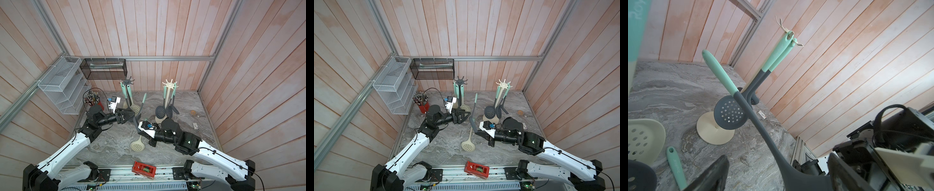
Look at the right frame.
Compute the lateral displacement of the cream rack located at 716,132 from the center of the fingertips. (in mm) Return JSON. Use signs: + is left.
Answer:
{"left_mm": 232}
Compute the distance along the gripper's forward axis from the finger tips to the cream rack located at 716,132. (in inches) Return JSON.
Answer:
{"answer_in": 9.5}
